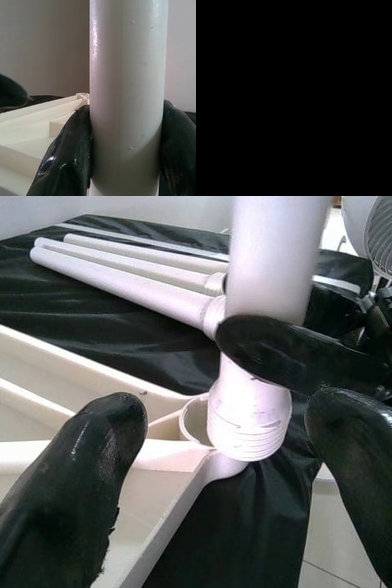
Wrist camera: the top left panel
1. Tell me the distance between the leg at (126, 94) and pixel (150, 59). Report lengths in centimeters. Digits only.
1.6
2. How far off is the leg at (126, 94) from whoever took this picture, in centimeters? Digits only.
6.1
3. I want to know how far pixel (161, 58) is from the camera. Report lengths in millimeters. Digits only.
65
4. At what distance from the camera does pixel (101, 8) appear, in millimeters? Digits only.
62
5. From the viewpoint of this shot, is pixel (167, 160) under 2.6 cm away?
nope
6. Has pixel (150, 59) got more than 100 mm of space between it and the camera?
nope
